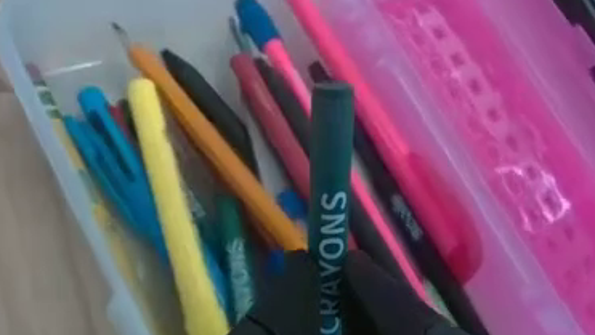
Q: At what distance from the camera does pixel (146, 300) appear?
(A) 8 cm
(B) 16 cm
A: B
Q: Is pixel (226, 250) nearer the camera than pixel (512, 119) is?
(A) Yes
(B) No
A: A
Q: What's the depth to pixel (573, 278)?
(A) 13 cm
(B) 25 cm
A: B
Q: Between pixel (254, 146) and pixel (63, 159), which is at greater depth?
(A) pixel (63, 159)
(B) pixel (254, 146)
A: B
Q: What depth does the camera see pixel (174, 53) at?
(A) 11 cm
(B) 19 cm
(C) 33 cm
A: B
